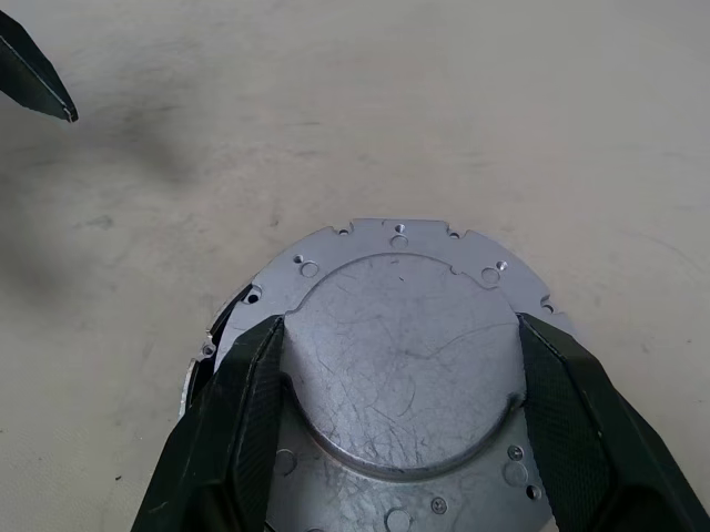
Of the surface at (302, 135) and the surface at (501, 351), nearest the camera position is the surface at (501, 351).
The scene depth at the lid seen at (404, 355) is 4 in.
The surface at (449, 403) and the surface at (612, 261) differ in depth, and the closer of them is the surface at (449, 403).
Of the two, the surface at (153, 276) and the surface at (572, 491), the farther is the surface at (153, 276).
Looking through the camera, the surface at (408, 399) is about 4 in away.
